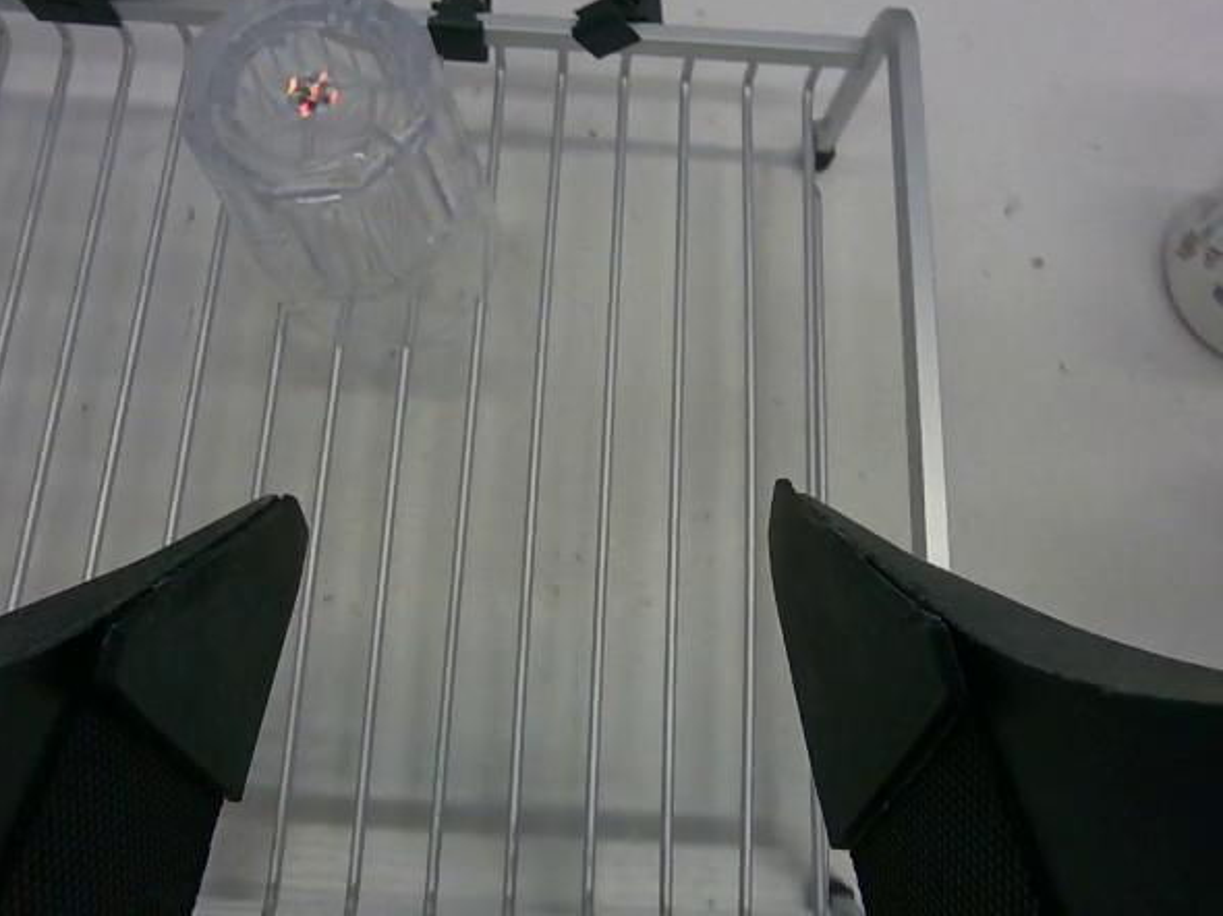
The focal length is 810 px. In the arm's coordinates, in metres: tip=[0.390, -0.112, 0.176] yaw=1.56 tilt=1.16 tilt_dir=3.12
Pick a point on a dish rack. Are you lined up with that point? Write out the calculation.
Dish rack: at (533, 606)
Spot straight below the gripper: (534, 625)
Gap right in the picture ≈ -0.001 m
Gap up in the picture ≈ 0.007 m
Picture right, in the arm's axes = (cos(yaw), sin(yaw)) = (cos(1.56), sin(1.56)) = (0.011, 1.000)
Picture up, in the arm's axes = (-sin(yaw), cos(yaw)) = (-1.000, 0.011)
Move = gap right × picture right + gap up × picture up = -0.001 × (0.011, 1.000) + 0.007 × (-1.000, 0.011) = (-0.007, -0.001) m
Target = tip + move = (0.390, -0.112) + (-0.007, -0.001) = (0.383, -0.113) m
Length of the move = √((-0.007)² + (-0.001)²) = 0.007 m
Lined up (within 0.02 m)? 0.007 < 0.02, so yes
